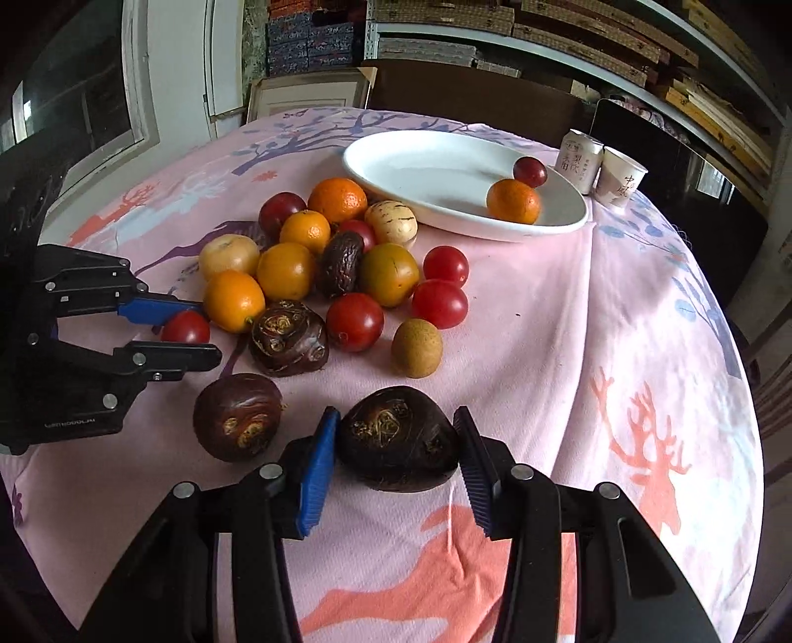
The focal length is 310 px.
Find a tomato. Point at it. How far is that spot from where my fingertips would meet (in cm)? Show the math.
Where the fingertips would meet: pixel (400, 421), depth ~ 12.9 cm
Tomato: pixel (356, 318), depth ~ 14.9 cm
Ahead = object depth - fingertip depth = 14.9 - 12.9 = 2.0 cm
Right of the fingertips ~ -2.2 cm
Down from the fingertips ~ -4.6 cm
Distance = sqrt(ahead**2 + right**2 + down**2) = sqrt(2.0**2 + (-2.2)**2 + (-4.6)**2) = 5.5 cm
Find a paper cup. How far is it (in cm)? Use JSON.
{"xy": [619, 175], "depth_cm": 29.2}
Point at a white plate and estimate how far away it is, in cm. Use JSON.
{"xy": [444, 175], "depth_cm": 31.0}
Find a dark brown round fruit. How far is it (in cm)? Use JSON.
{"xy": [237, 411], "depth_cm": 10.3}
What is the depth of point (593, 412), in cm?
14.4
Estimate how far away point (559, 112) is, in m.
0.772
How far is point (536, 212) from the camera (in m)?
0.218
